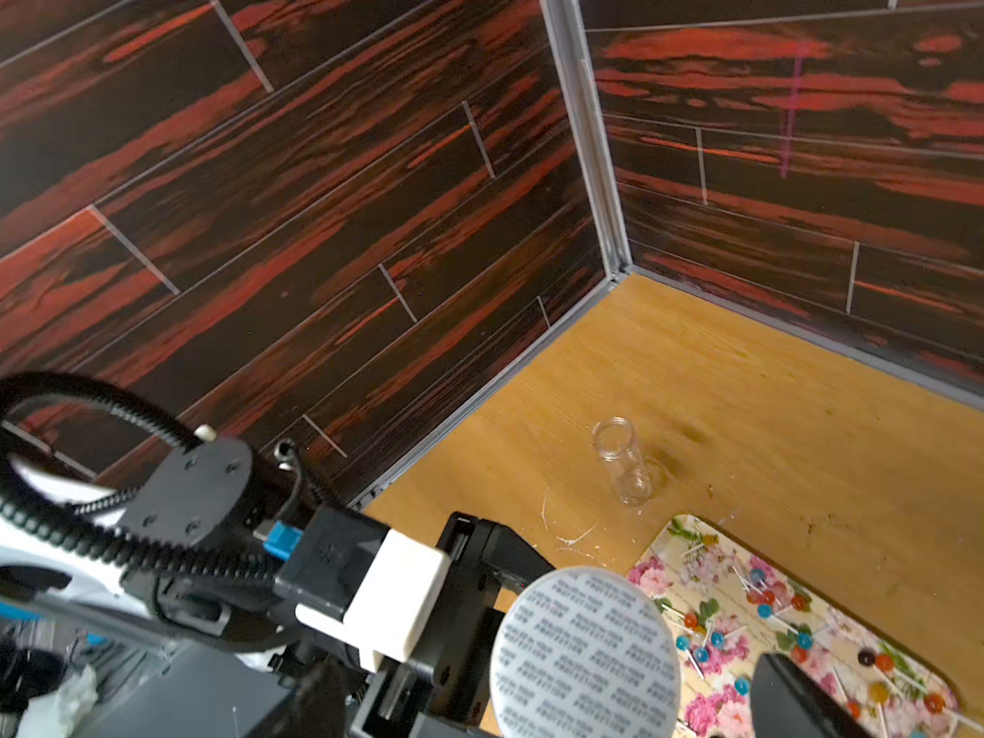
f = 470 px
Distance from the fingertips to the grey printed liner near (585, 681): 30 mm.
